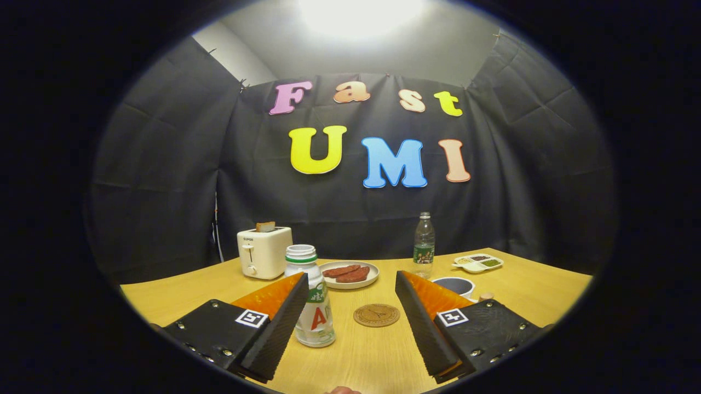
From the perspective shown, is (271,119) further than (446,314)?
Yes

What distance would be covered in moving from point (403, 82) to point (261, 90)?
37.77 inches

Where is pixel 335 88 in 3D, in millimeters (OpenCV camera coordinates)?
(-129, -807, 879)

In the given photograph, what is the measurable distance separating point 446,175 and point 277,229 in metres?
0.831

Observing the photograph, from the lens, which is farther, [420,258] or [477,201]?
[477,201]

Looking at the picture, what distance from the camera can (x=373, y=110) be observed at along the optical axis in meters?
0.871

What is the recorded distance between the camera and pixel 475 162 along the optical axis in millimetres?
859

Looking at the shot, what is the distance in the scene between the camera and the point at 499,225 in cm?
78.7

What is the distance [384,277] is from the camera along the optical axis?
0.484 m

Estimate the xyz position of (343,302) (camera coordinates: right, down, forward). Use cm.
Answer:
(-2.9, 24.6, 33.6)

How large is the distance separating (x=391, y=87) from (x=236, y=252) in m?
1.451

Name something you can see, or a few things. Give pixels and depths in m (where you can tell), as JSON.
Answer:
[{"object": "cup", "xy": [454, 285], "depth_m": 0.239}, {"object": "counter", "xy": [526, 284]}, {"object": "small divided dish", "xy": [477, 263], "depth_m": 0.472}, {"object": "coaster", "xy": [376, 315], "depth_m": 0.278}, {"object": "toaster", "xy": [264, 252], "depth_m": 0.426}, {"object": "juice bottle", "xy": [312, 298]}]

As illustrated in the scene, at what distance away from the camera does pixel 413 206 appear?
839mm

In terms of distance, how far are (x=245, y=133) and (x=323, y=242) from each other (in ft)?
2.781

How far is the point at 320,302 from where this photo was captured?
0.181 m

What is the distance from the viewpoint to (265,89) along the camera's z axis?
2.812 feet

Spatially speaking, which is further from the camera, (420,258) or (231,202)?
(231,202)

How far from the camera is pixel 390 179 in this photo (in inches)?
33.35
